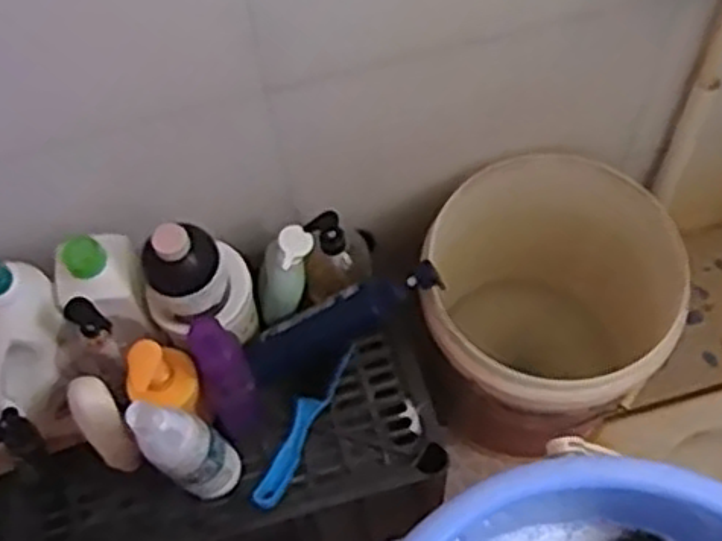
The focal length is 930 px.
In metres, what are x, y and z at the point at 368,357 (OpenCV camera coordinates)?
(0.009, 0.104, 1.105)

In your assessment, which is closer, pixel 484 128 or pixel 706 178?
pixel 484 128

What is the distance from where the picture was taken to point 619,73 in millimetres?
1045

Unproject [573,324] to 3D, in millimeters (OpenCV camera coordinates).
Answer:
(309, 78, 1338)

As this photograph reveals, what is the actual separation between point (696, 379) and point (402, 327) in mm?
479

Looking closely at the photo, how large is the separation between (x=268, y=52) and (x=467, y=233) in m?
0.419

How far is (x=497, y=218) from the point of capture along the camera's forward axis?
119.8cm

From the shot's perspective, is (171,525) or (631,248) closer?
(171,525)

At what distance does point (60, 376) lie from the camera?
1.000 m

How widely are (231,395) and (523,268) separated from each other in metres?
0.482

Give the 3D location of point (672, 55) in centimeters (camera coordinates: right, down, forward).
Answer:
(34.8, -24.0, 103.0)

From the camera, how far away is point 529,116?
107.7 centimetres

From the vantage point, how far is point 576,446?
1.900ft

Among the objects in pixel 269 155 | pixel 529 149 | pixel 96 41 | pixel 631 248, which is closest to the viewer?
pixel 96 41

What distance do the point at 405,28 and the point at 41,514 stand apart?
667 mm

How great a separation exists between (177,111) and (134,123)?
0.150ft

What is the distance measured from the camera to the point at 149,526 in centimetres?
103.9

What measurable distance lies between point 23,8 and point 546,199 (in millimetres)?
668

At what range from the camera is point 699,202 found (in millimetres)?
1397

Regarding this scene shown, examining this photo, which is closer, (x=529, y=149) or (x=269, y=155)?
(x=269, y=155)

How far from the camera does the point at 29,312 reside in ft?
3.063

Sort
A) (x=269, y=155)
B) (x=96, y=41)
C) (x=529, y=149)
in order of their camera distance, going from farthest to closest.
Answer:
(x=529, y=149)
(x=269, y=155)
(x=96, y=41)

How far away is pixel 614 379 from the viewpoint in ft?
3.349
